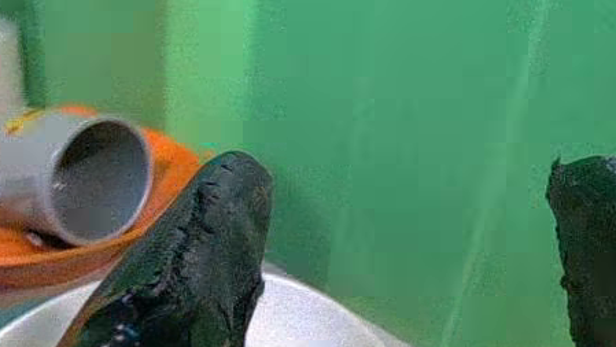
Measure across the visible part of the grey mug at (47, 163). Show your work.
Physical span ≈ 7.6 cm
Edges: (29, 230), (63, 108)
Span in pixels = √((63 − 29)² + (230 − 108)²) = 127 px
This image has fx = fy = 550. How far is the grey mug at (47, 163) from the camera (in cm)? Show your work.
Distance from the camera = focal length × physical span / span in pixels = 550 × 7.6 / 127 = 32.9 cm
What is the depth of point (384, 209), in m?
0.300
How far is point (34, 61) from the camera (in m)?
0.481
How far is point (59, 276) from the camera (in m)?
0.301
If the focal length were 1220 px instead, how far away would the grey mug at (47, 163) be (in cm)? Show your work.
Distance from the camera = focal length × physical span / span in pixels = 1220 × 7.6 / 127 = 73.0 cm
